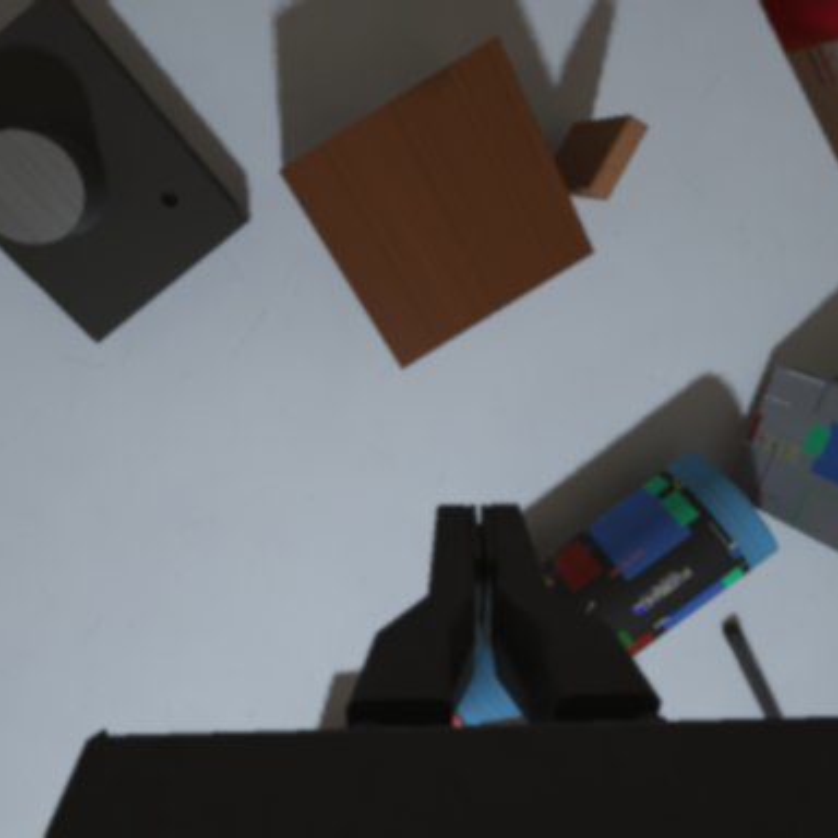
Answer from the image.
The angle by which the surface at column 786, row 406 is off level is 67°.
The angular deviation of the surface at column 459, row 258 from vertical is 90°.
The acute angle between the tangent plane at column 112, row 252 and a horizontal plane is 0°.
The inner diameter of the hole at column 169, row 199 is 0.6 centimetres.
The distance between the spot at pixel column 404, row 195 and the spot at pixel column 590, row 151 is 7.5 centimetres.
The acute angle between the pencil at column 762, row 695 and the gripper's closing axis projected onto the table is 61°.
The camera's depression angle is 68°.
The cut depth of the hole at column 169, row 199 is 0.5 centimetres.
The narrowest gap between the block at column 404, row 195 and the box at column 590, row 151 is 0.9 centimetres.
